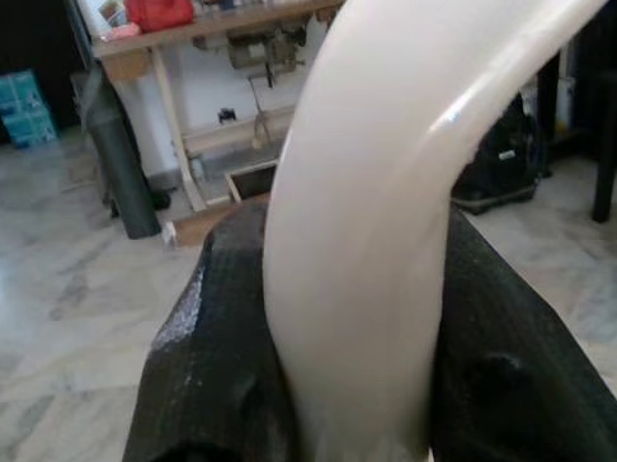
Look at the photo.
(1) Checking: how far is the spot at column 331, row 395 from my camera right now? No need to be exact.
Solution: 7 centimetres
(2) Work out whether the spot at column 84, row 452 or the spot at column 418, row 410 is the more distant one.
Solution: The spot at column 84, row 452
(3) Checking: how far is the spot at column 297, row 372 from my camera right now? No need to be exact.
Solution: 7 centimetres
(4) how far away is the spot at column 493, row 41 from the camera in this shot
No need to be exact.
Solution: 8 centimetres
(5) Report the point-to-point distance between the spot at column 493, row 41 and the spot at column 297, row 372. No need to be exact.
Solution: 6 centimetres
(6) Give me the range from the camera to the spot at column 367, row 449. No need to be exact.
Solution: 7 centimetres
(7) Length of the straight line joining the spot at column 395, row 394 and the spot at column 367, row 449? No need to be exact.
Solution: 1 centimetre
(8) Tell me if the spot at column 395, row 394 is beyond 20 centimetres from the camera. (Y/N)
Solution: N
